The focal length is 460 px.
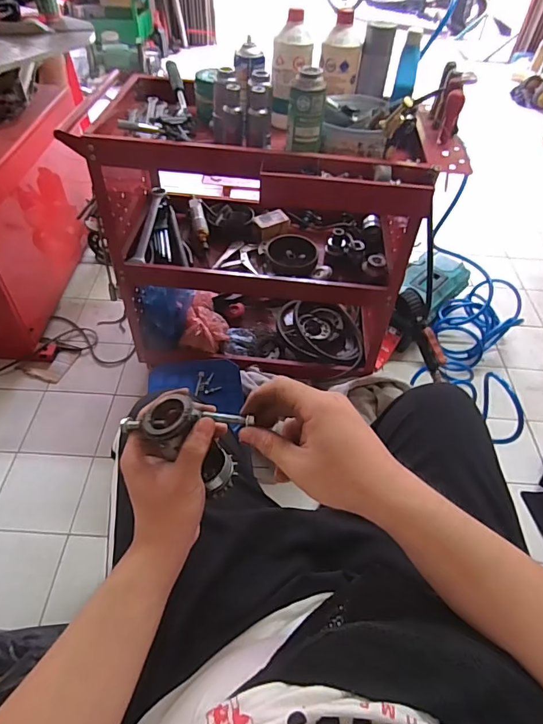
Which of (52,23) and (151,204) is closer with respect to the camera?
(151,204)

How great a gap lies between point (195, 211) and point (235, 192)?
2.238 ft

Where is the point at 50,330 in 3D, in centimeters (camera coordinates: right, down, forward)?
(-73.7, -10.5, 151.1)

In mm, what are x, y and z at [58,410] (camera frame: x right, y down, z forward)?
(-613, 139, 1315)

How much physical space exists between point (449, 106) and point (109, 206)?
0.746m

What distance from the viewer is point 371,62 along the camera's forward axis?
102.7 centimetres

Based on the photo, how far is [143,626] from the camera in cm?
39.8

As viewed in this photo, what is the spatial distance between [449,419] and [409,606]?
290mm

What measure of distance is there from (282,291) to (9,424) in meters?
0.909

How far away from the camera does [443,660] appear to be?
1.058 ft

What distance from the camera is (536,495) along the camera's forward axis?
1213 mm

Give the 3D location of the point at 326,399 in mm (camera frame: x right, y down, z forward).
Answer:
(45, 30, 375)

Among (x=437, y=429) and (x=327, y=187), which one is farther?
(x=327, y=187)

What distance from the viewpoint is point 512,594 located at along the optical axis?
1.077 ft

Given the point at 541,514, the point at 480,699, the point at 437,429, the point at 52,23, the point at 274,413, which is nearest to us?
the point at 480,699

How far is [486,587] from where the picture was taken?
1.100 ft

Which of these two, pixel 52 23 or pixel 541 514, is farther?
pixel 52 23

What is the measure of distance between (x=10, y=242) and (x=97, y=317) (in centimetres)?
57.6

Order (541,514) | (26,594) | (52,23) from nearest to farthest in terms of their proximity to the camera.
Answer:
1. (26,594)
2. (541,514)
3. (52,23)

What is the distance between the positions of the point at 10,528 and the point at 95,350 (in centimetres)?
59.4

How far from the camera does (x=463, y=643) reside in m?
0.327

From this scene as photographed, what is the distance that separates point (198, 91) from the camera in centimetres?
104.5

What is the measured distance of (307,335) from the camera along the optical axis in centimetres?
138.3
